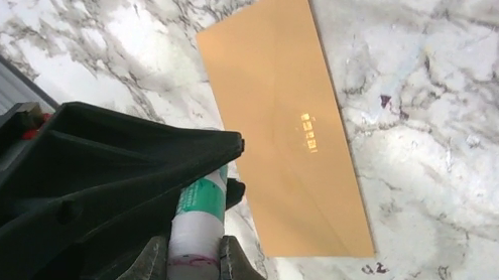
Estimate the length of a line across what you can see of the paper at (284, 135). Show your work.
Real size ≈ 21.9 cm
Endpoints: (248, 7), (319, 255)
Apparent size = √((319 - 248)² + (255 - 7)²) = 258 px
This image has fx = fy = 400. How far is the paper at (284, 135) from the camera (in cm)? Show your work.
Depth = focal length × real size / apparent size = 400 × 21.9 / 258 = 34.0 cm
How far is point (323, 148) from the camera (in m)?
0.317
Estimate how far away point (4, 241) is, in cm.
11.2
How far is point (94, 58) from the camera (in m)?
0.450
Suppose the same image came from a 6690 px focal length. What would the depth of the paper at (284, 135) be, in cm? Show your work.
Depth = focal length × real size / apparent size = 6690 × 21.9 / 258 = 567.9 cm
